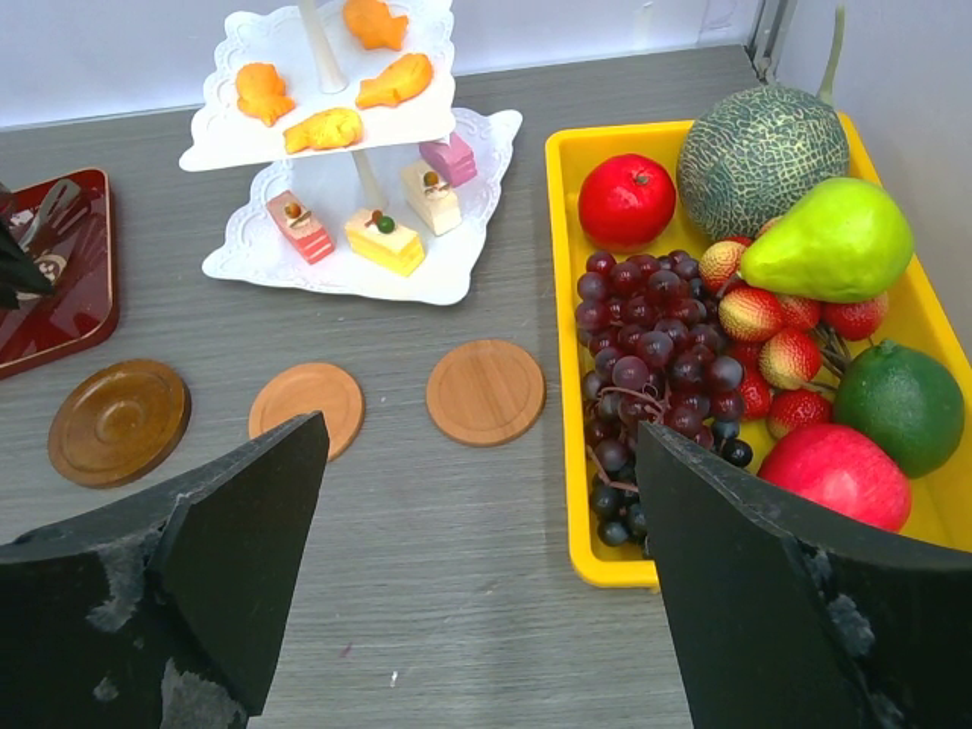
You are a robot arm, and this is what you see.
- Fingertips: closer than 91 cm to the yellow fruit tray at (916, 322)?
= Yep.
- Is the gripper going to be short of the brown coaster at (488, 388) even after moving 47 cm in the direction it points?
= Nope.
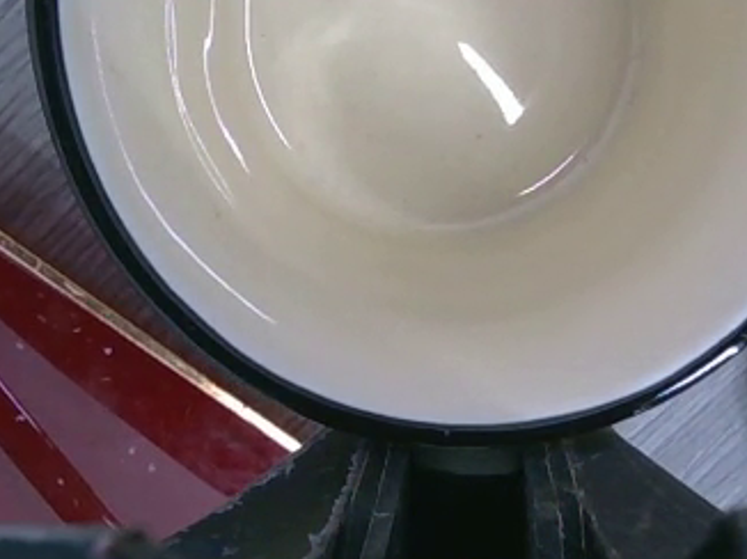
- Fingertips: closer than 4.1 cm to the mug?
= Nope.
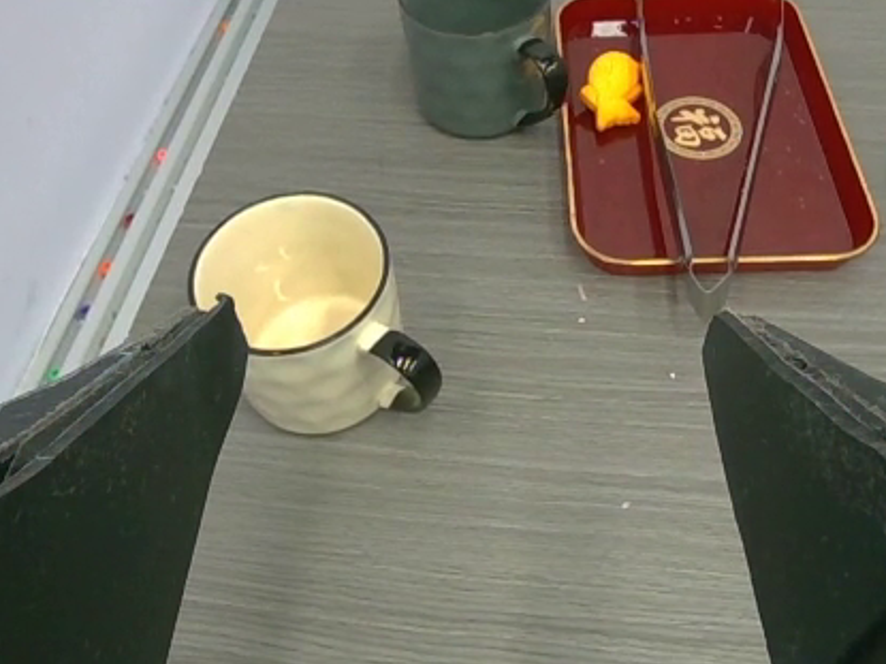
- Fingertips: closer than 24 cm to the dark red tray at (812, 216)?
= Nope.
